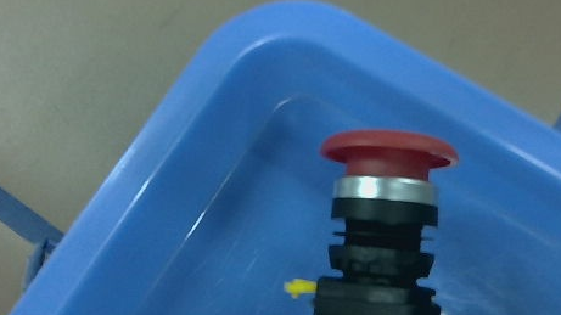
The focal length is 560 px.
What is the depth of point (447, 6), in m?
0.22
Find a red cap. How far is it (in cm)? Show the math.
Location: (372, 152)
Opposite edges: (321, 149), (456, 158)
Span in pixels = √((456 - 321)² + (158 - 149)²) = 135 px
Real span ≈ 3.5 cm
Depth = focal length · real span / span in pixels = 560 · 3.5 / 135 = 14.5 cm
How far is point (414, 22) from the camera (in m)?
0.22
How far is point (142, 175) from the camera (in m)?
0.18
